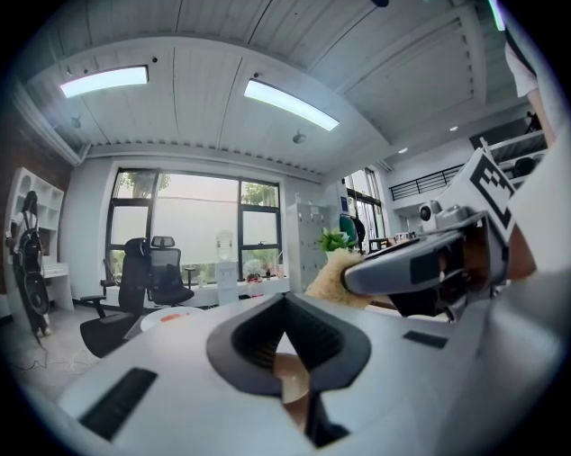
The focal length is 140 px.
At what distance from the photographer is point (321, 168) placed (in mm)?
3263

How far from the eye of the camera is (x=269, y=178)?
9.952 ft

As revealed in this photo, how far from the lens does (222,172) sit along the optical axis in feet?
8.336

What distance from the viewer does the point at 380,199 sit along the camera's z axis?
6246 mm

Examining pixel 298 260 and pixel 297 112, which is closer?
pixel 297 112

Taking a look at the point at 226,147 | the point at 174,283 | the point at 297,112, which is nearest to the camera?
the point at 297,112

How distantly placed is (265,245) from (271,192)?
1266 millimetres

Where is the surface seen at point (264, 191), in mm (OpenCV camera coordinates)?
(-500, -876, 3117)

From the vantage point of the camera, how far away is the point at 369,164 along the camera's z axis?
2.419m

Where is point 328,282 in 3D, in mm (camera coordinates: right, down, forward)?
(40, 52, 119)

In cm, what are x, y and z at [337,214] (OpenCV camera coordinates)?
(147.7, -38.5, 371.8)

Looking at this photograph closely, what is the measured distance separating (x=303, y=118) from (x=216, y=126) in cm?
134.5

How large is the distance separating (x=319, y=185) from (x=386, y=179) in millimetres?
6197

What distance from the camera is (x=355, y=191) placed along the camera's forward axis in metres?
5.022

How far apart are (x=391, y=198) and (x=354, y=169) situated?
6.038 m

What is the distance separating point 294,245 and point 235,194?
1.658 metres

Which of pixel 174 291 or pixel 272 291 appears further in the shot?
pixel 272 291

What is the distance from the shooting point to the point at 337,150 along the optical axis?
8.259ft

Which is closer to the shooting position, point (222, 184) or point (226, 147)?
point (226, 147)

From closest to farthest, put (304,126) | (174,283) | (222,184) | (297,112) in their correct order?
(297,112) → (174,283) → (304,126) → (222,184)

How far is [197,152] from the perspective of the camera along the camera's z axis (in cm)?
200.9

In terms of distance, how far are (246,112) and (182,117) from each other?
95.4 cm

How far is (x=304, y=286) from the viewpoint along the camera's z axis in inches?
91.83
